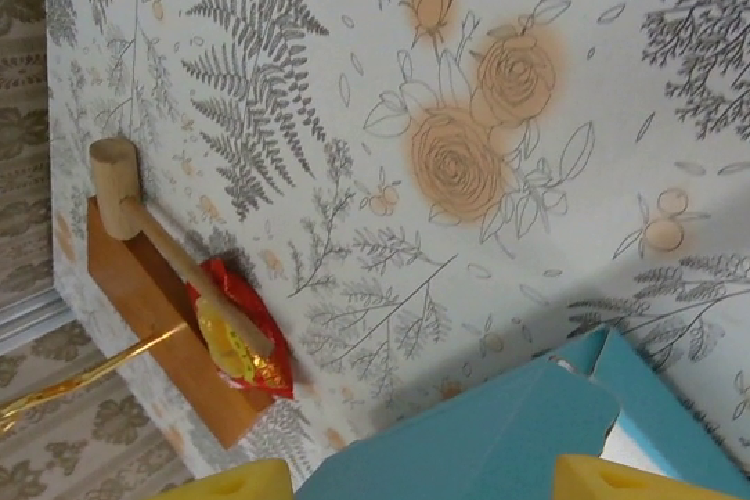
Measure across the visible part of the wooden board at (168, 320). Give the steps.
Physical span ≈ 21.1 cm
Opposite edges: (87, 215), (249, 425)
Apparent span = √((249 − 87)² + (425 − 215)²) = 265 px
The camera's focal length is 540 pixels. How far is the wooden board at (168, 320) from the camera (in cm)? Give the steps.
Distance = focal length × physical span ÷ apparent span = 540 × 21.1 ÷ 265 = 43.0 cm
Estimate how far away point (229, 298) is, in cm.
34.1
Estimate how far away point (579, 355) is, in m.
0.173
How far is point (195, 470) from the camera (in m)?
0.653
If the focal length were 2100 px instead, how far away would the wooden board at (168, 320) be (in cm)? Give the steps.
Distance = focal length × physical span ÷ apparent span = 2100 × 21.1 ÷ 265 = 167.2 cm
